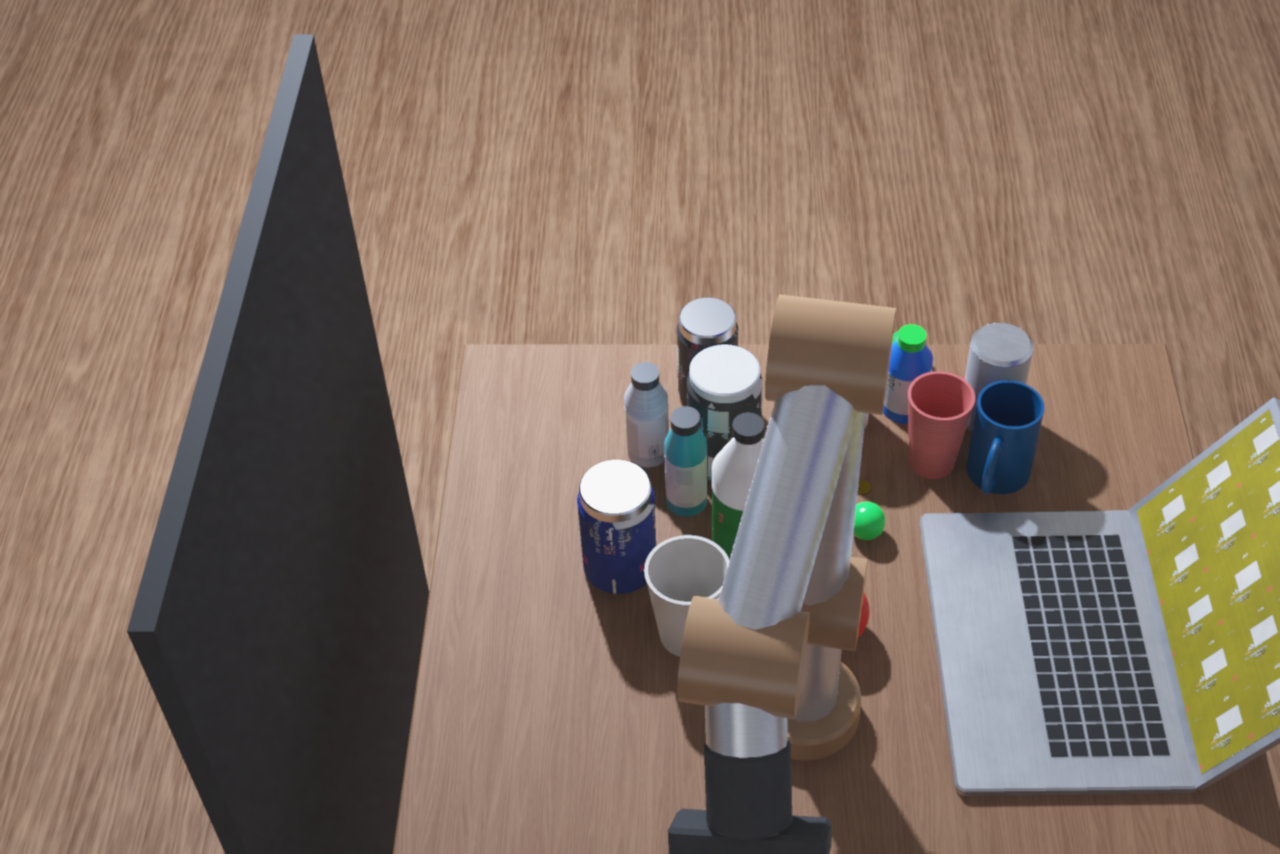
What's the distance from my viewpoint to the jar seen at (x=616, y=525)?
5.5 feet.
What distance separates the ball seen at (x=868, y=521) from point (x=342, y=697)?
2.0 feet.
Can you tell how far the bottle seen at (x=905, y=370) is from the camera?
6.1 feet.
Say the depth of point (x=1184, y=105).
11.0 feet.
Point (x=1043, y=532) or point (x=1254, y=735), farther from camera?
Point (x=1043, y=532).
